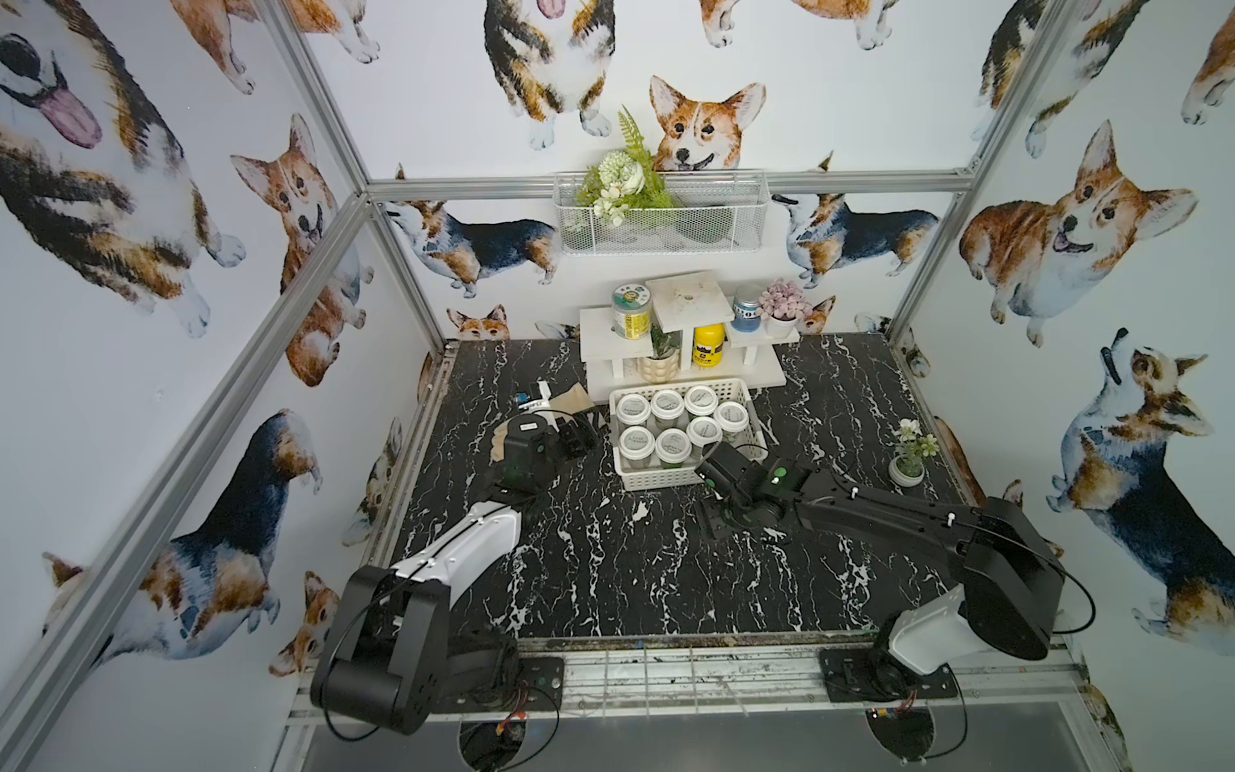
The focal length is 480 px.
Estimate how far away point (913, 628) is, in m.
0.610
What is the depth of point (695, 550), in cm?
89.2
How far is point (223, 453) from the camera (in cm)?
58.6
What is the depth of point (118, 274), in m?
0.501
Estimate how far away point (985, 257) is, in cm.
95.2
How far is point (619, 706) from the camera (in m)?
0.741
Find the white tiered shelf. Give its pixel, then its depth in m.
(693, 340), 1.086 m
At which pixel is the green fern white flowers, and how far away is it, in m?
(629, 180), 0.787 m
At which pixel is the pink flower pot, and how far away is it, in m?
(781, 305), 0.943 m
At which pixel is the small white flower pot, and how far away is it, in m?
(907, 469), 0.942 m
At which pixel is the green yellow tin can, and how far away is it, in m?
(632, 302), 0.964 m
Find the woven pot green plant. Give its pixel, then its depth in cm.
(662, 365), 107.9 cm
